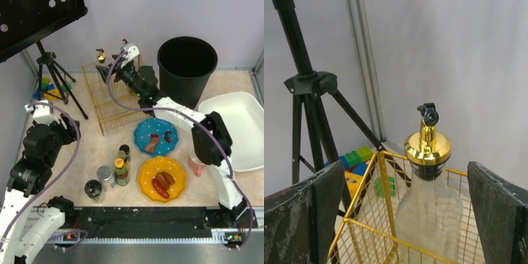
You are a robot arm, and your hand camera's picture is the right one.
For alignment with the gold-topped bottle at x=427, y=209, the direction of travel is right.
